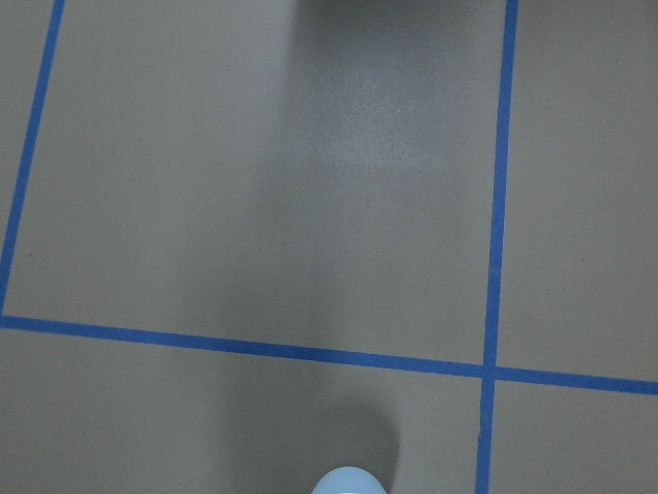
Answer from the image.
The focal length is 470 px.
Need depth of the surface at (152, 159) from the camera. 40.2 cm
Could you estimate how far the surface at (235, 90) is from the camera? 40.7 cm
At what distance from the camera does the surface at (533, 139) appear? 39.2 cm
From this vantage point, how far off is the surface at (641, 270)? 37.5 cm
I need to know if the surface at (46, 100) is closer than 20 cm to the camera. no
please estimate depth for the surface at (362, 377) 37.3 cm
Give me the depth of the surface at (199, 382). 37.6 cm
The surface at (152, 159) from the surface at (641, 270), distance? 40.8 cm
